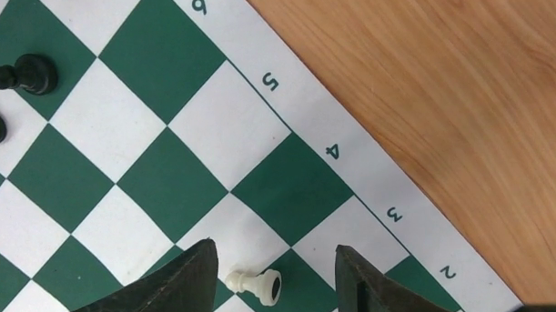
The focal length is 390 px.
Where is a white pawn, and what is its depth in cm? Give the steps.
Position in the image: (263, 285)
Opposite edges: (226, 279), (280, 290)
Size in the image = sqrt((280 - 226)^2 + (290 - 279)^2) = 55 px
Actual size ≈ 2.5 cm
Distance = focal length * actual size / size in the image = 390 * 2.5 / 55 = 17.7 cm
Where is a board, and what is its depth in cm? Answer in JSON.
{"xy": [190, 142], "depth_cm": 16.1}
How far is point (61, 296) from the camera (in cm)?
19.6
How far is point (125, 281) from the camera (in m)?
0.187
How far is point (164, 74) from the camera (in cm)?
15.2
